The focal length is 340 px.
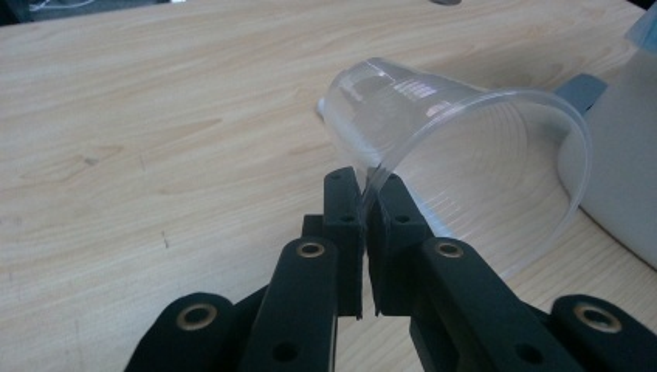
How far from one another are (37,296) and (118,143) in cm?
10.9

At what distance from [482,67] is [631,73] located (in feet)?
0.489

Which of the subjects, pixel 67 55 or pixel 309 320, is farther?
pixel 67 55

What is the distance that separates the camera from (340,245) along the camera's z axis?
0.268ft

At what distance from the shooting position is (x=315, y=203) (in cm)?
22.3

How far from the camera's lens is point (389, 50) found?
1.104 feet

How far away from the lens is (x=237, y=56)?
0.311 m

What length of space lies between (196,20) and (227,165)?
19.8 cm

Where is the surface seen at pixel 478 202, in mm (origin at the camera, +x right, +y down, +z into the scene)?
(77, 8, 170)

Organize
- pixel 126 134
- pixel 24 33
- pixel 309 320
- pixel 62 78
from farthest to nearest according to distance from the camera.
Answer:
pixel 24 33 > pixel 62 78 > pixel 126 134 > pixel 309 320

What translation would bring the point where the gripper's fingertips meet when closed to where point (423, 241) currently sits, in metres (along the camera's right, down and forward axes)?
(0.012, 0.006, -0.033)

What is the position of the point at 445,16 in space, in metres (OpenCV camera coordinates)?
(0.138, -0.197, 0.387)

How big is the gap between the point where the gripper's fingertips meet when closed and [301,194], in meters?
0.118

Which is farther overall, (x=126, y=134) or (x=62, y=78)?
(x=62, y=78)

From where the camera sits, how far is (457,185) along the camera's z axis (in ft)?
0.573

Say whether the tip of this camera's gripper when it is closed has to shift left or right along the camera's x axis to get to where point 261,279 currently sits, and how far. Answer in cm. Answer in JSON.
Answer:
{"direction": "left", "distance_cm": 4.8}

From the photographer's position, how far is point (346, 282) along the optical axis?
82 millimetres

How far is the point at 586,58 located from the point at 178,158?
420 mm

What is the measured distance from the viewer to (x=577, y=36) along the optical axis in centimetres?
38.6

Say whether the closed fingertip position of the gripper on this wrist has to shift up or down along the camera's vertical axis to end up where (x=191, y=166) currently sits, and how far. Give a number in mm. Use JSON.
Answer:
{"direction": "up", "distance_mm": 20}

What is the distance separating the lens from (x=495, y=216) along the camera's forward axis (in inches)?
6.58

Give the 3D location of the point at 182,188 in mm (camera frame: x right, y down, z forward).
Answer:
(-96, 2, 222)

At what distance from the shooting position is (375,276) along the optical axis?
0.283ft

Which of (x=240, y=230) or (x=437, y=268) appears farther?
(x=240, y=230)

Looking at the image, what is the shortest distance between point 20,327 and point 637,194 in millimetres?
349

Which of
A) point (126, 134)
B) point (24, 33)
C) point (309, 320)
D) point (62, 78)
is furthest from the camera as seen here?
point (24, 33)

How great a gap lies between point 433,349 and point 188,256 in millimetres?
163
